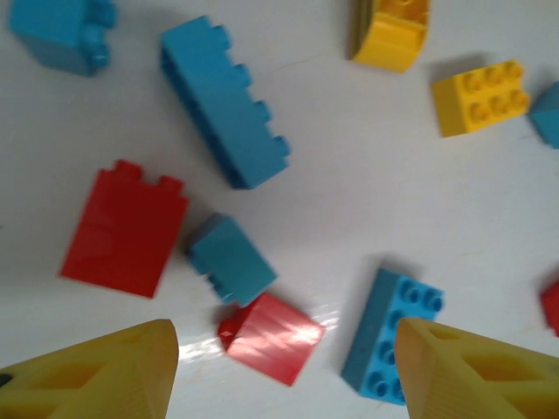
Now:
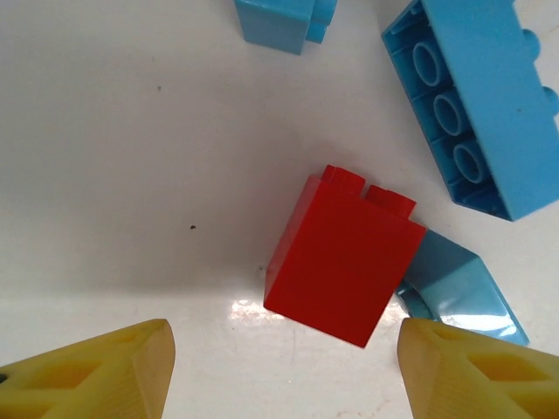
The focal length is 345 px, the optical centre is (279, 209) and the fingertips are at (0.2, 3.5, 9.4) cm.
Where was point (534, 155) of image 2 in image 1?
[256, 146]
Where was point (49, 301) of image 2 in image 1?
out of view
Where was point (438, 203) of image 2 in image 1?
[221, 192]
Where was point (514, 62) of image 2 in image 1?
[234, 87]
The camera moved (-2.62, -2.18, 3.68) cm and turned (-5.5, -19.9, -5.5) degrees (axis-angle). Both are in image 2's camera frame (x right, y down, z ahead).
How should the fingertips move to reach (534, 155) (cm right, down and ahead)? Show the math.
In image 1: (256, 146)
Lens distortion: small
Without the rotation = (256, 146) rotated by (5.5, 19.9, 5.5) degrees = (388, 111)
Parallax in x = 388 - 534 = -146 px
Pixels from centre = 388 - 279 = 109 px
Depth = (focal length * move right - pixels from centre * move ahead) / parallax = (345 * (-2.62) - 109 * 3.68) / (-146) = (-903.9 - 401.12) / (-146) = -1305.02 / (-146) = 8.9 cm
Right of the camera = (x - centre x) * depth / focal length = (534 - 279) * 8.9 / 345 = 6.6 cm
Down from the camera = (y - centre y) * depth / focal length = (155 - 209) * 8.9 / 345 = -1.4 cm
Offset = (right, down, depth) - fingertips = (6.6, -1.4, 8.9) - (0.2, 3.5, 9.4) = (6.4, -4.9, -0.5) cm
Between the fingers? no
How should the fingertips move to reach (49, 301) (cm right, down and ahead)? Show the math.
In image 1: out of view, so can't triangulate
Estimated depth ~ 12.6 cm
Right of the camera = (x - centre x) * depth / focal length = (49 - 279) * 12.6 / 345 = -8.4 cm
Down from the camera = (y - centre y) * depth / focal length = (301 - 209) * 12.6 / 345 = 3.4 cm
Offset = (right, down, depth) - fingertips = (-8.4, 3.4, 12.6) - (0.2, 3.5, 9.4) = (-8.6, -0.1, 3.2) cm
Between the fingers? no
